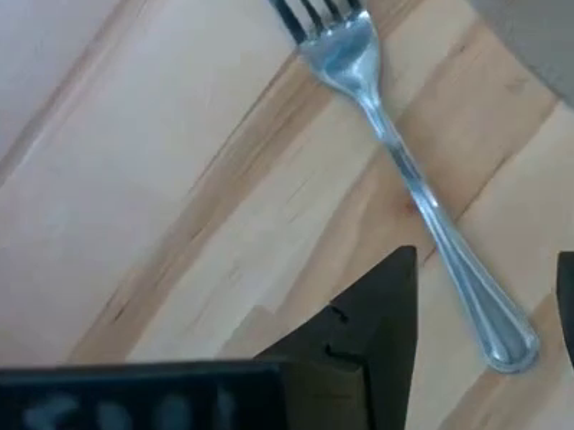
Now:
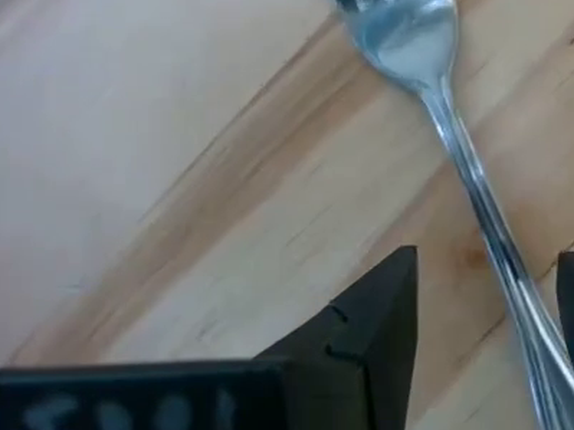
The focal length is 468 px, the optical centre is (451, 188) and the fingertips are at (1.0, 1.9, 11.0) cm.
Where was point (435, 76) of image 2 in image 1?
[367, 87]
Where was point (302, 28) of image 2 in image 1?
[275, 62]
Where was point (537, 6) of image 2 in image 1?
[434, 28]
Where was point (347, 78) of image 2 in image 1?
[308, 93]
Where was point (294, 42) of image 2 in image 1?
[270, 72]
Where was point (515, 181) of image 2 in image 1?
[432, 152]
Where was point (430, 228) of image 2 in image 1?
[375, 191]
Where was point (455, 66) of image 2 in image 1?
[380, 78]
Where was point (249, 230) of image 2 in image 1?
[254, 202]
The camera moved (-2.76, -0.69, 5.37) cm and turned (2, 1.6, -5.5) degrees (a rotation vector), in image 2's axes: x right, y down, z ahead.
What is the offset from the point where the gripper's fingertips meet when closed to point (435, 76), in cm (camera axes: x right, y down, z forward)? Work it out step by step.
Same point in image 1: (367, 87)
Lens distortion: small
Without the rotation = (367, 87) rotated by (-2, -1.6, 5.5) degrees = (363, 95)
Disparity in x = 363 - 435 = -72 px
Pixels from centre = 363 - 451 = -88 px
Depth = (focal length * move right - pixels from centre * move ahead) / disparity = (468 * (-2.76) - (-88) * 5.37) / (-72) = (-1291.68 - (-472.56)) / (-72) = -819.12 / (-72) = 11.4 cm
Right of the camera = (x - centre x) * depth / focal length = (435 - 451) * 11.4 / 468 = -0.4 cm
Down from the camera = (y - centre y) * depth / focal length = (76 - 188) * 11.4 / 468 = -2.7 cm
Offset = (right, down, depth) - fingertips = (-0.4, -2.7, 11.4) - (1.0, 1.9, 11.0) = (-1.4, -4.6, 0.4) cm
If I closed now, would that point be between the fingertips? no
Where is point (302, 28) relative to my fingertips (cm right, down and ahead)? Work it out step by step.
Same point in image 1: (275, 62)
Lens distortion: small
Without the rotation = (275, 62) rotated by (-2, -1.6, 5.5) degrees = (274, 61)
Disparity in y = 61 - 28 = 33 px
Pixels from centre = 61 - 188 = -127 px
Depth = (focal length * move down - pixels from centre * move ahead) / disparity = (468 * (-0.69) - (-127) * 5.37) / 33 = (-322.92 - (-681.99)) / 33 = 359.07 / 33 = 10.9 cm
Right of the camera = (x - centre x) * depth / focal length = (302 - 451) * 10.9 / 468 = -3.5 cm
Down from the camera = (y - centre y) * depth / focal length = (28 - 188) * 10.9 / 468 = -3.7 cm
Offset = (right, down, depth) - fingertips = (-3.5, -3.7, 10.9) - (1.0, 1.9, 11.0) = (-4.5, -5.6, -0.1) cm
If I closed now, would that point be between the fingertips? no
